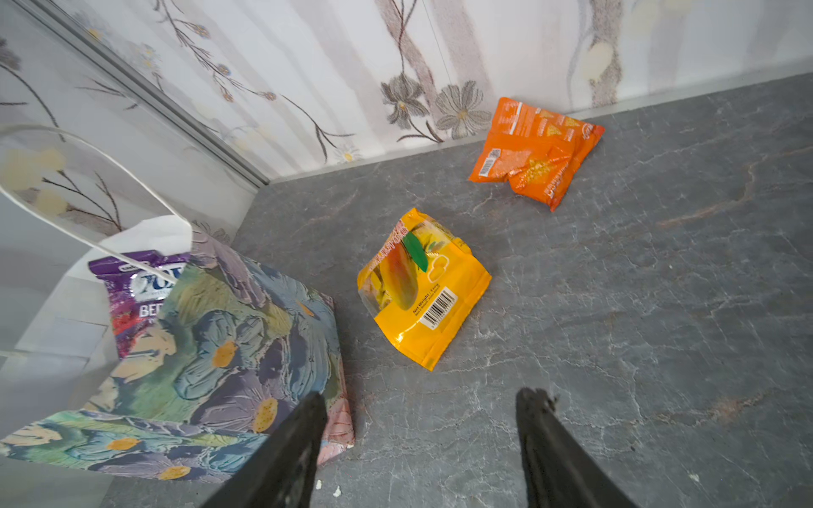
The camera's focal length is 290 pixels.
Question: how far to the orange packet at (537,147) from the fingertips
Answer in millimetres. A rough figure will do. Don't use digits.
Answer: Three hundred seventy-four millimetres.

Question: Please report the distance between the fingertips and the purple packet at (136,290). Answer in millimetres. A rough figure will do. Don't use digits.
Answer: Three hundred forty-four millimetres.

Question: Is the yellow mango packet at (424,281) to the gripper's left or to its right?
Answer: Right.

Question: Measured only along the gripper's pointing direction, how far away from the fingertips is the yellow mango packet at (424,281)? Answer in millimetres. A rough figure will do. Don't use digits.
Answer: Two hundred thirty-one millimetres.

